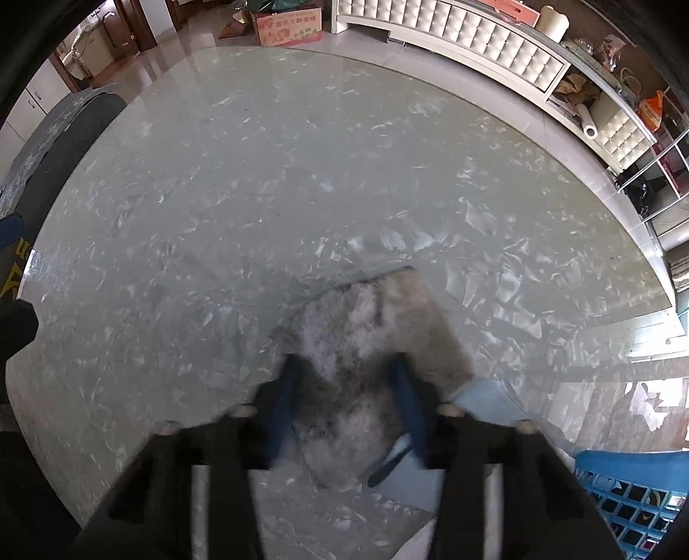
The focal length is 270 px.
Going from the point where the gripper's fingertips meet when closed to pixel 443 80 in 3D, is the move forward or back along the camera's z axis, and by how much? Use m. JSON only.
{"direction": "forward", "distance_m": 0.026}

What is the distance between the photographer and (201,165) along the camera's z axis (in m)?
0.124

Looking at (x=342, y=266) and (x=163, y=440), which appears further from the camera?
(x=342, y=266)

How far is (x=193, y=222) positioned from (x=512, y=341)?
170mm

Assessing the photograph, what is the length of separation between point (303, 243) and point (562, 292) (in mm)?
148

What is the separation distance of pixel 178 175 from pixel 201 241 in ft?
0.179

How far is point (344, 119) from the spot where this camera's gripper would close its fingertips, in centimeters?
14.5

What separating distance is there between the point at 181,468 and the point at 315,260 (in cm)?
9.6

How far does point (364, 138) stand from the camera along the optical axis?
134 mm

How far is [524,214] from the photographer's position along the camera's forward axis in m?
0.128

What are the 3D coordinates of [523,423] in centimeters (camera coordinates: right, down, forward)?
(6.2, 4.5, 6.8)

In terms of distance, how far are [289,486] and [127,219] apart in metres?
0.169

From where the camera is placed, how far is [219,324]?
10.4 cm

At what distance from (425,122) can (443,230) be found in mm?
85

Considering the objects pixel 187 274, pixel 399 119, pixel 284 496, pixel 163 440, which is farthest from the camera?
pixel 399 119

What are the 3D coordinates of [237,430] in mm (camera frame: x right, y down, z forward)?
(-33, 41, 68)

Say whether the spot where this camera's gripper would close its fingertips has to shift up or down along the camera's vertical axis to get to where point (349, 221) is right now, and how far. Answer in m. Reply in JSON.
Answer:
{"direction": "up", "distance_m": 0.071}

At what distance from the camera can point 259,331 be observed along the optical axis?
4.10 inches

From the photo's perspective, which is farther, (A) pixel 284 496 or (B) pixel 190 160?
(B) pixel 190 160

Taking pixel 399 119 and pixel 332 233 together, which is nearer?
pixel 332 233

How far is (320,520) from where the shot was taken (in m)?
0.084

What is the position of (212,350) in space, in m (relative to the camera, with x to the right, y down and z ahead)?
(-0.056, 0.024, 0.101)

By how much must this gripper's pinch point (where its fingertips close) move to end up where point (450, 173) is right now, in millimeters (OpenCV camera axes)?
(59, -106, 1)

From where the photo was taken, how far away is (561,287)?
4.62 inches

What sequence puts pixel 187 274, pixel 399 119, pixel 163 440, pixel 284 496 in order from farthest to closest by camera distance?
pixel 399 119, pixel 187 274, pixel 284 496, pixel 163 440

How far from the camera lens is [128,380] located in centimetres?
9.3

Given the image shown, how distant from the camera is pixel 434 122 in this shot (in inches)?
5.59
